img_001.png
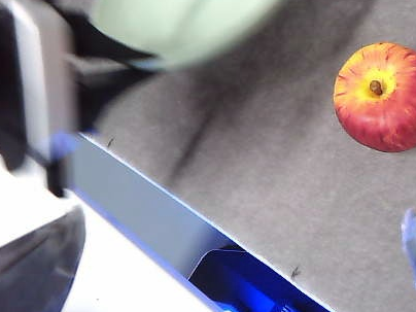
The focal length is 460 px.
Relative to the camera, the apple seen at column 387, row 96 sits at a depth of 28.5 cm.
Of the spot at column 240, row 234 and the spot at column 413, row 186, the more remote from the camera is the spot at column 240, row 234.
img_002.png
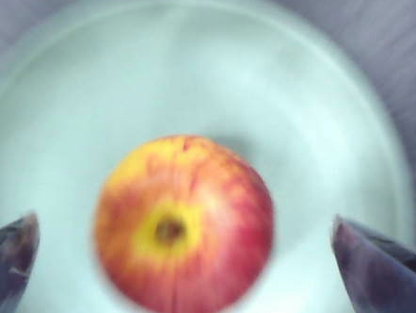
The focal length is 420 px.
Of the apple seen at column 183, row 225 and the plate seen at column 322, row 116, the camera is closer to the apple.
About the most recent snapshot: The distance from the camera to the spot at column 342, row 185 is 19.8 cm.
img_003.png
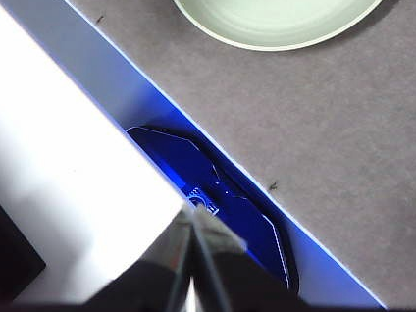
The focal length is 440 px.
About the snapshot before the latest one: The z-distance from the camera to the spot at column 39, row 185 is 20.6 cm.
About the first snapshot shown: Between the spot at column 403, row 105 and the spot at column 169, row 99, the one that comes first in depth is the spot at column 403, row 105.
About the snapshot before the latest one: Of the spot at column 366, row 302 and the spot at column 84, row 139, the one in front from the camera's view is the spot at column 366, row 302.
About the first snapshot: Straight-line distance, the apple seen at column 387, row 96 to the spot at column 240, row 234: 15.9 cm.
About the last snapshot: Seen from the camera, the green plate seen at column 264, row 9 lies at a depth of 37.0 cm.
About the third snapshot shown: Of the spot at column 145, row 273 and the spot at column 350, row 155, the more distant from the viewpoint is the spot at column 350, row 155.
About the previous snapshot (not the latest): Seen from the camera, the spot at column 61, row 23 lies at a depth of 21.0 cm.
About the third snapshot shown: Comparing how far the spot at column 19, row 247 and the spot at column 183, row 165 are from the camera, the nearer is the spot at column 19, row 247.
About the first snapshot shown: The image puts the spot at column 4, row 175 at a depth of 50.9 cm.
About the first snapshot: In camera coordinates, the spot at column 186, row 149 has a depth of 41.6 cm.
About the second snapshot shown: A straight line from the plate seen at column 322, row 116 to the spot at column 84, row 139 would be 11.4 cm long.
